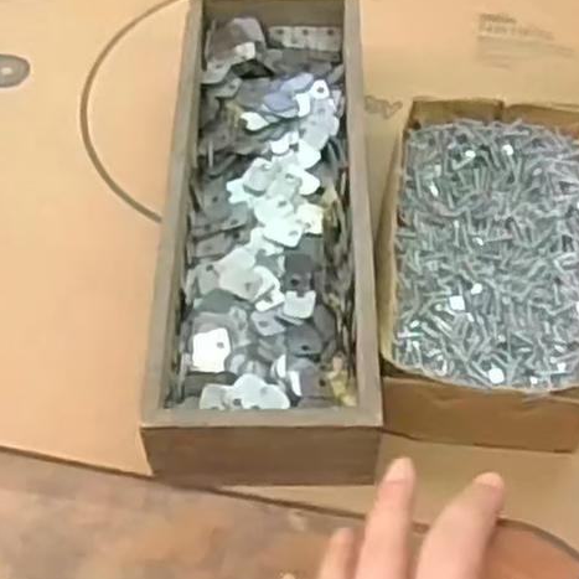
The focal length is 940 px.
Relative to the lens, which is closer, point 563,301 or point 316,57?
point 563,301

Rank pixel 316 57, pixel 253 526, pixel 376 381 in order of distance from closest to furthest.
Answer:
1. pixel 376 381
2. pixel 253 526
3. pixel 316 57

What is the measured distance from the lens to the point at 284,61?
557 mm

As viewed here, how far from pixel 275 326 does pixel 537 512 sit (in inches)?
5.78

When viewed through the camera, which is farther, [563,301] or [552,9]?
[552,9]

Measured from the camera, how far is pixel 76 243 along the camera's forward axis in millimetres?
537

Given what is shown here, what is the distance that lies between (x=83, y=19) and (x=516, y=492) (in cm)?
40.7

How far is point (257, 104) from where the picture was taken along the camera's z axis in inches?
20.85

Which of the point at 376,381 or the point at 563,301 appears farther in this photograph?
the point at 563,301

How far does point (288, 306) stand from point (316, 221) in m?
0.053

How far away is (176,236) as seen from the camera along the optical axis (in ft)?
1.435

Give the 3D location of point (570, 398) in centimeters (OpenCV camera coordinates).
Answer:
(11.8, 4.6, 40.2)

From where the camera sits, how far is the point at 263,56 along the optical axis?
555 millimetres

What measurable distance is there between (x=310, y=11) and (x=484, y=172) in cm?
14.1

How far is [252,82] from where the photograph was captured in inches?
21.38

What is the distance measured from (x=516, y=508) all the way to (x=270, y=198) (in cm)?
19.6

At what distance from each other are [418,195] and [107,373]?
0.625 feet

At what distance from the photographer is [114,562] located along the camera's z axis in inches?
16.83

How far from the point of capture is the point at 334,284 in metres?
0.464

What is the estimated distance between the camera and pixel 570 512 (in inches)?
17.16

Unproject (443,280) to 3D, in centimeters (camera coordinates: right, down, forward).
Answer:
(7.6, -0.5, 46.9)

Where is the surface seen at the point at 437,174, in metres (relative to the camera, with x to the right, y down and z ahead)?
(0.078, -0.062, 0.500)

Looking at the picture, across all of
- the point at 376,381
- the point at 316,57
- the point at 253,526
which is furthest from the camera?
the point at 316,57
